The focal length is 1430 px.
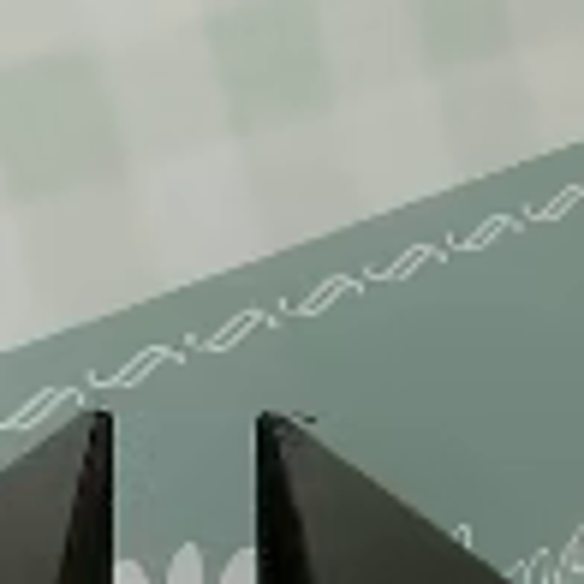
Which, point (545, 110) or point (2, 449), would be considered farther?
point (545, 110)

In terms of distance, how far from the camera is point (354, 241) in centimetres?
46.7

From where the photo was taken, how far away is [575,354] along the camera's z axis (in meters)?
0.52

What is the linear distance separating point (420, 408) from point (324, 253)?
2.50 inches

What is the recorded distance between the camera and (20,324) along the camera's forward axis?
1.344ft

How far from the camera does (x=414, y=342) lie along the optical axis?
48.0 cm

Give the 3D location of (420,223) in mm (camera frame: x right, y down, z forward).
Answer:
(43, -23, 481)

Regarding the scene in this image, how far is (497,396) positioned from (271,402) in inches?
3.51

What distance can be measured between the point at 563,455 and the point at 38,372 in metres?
0.20

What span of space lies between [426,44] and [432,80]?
12mm

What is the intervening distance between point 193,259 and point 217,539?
87 mm

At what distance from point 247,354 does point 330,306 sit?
3.4cm

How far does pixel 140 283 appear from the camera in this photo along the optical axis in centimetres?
42.9

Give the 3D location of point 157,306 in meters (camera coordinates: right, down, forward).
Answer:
(-0.040, 0.005, 0.432)

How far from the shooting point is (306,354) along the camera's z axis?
459 mm

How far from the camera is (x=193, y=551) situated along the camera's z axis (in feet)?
1.44

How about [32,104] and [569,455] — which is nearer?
[32,104]

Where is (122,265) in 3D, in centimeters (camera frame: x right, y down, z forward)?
(-5.1, -0.8, 42.6)

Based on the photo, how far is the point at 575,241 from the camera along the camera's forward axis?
514 mm

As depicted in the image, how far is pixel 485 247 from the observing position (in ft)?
1.62
